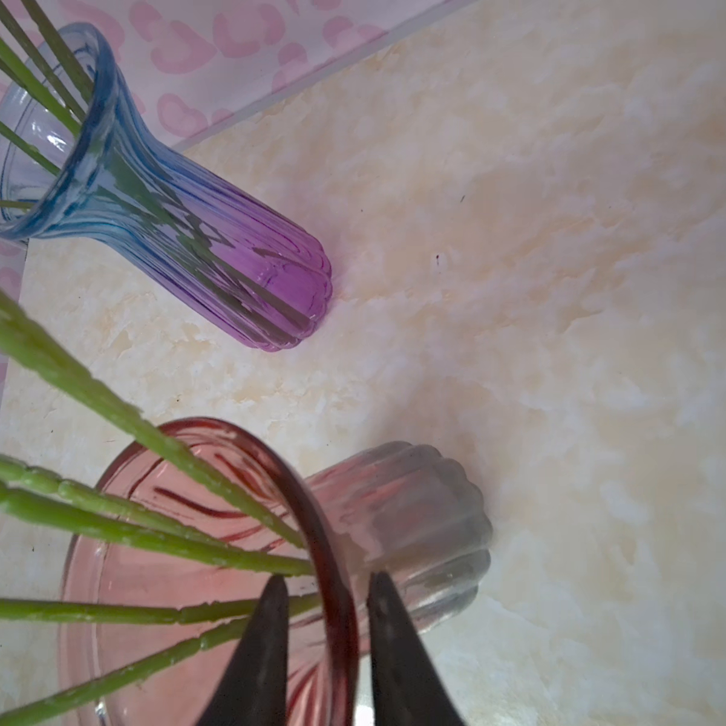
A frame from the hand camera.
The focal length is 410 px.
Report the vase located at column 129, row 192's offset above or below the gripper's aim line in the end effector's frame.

68 mm up.

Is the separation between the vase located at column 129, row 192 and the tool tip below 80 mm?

Nope.

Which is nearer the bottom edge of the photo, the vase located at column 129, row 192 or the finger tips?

The finger tips.

